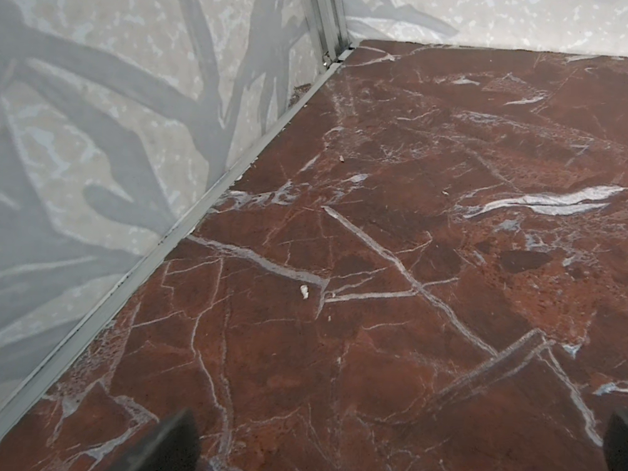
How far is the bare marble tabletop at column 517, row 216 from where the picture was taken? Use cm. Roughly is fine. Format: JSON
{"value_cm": 23}
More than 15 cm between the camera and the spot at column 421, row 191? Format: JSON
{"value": true}
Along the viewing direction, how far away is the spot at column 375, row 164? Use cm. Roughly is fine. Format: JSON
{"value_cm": 30}
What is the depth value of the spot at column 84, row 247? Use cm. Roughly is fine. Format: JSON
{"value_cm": 33}
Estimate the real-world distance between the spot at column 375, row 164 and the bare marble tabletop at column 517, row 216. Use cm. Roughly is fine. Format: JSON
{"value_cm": 11}
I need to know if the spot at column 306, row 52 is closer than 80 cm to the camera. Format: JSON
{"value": true}
